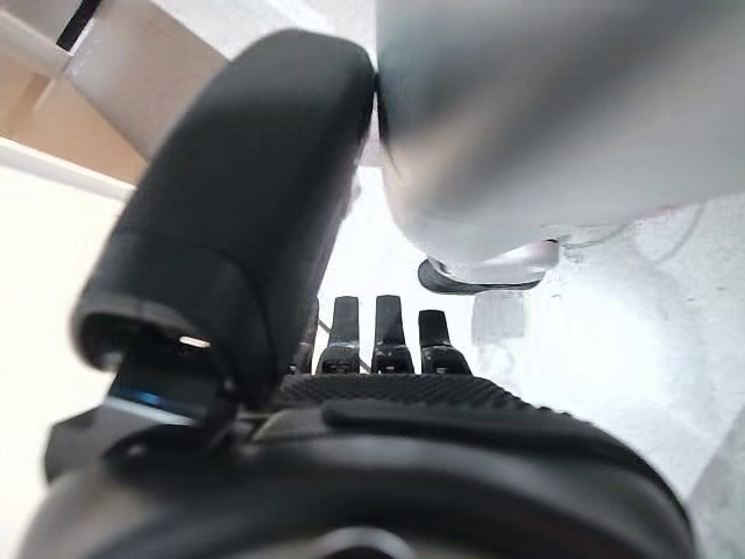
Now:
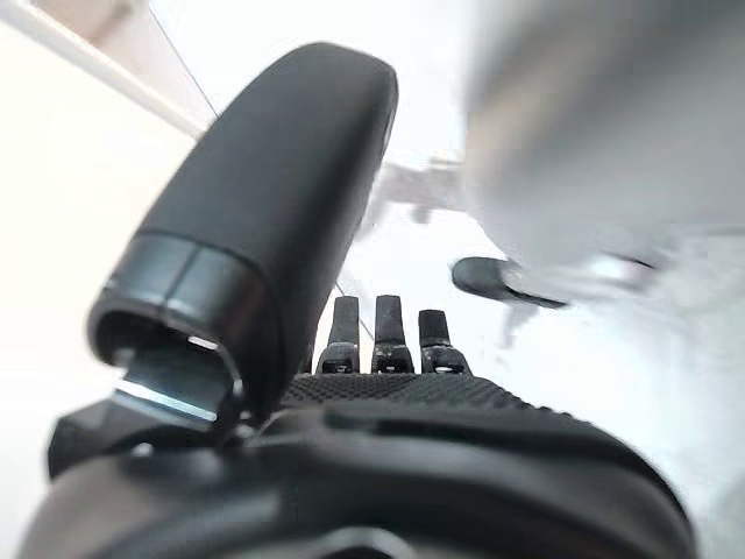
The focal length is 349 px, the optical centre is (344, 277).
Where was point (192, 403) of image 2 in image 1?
moved
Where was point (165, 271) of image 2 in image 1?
moved
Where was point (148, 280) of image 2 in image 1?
moved
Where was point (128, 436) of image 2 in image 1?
on the gripper
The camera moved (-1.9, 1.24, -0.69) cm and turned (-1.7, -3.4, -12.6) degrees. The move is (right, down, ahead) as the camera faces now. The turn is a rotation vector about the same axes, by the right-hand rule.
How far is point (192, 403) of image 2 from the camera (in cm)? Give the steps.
Same point in image 1: it moved, so can't triangulate
Estimated depth ≈ 5.2 cm
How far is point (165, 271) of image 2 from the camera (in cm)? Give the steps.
Same point in image 1: it moved, so can't triangulate
Estimated depth ≈ 5.0 cm
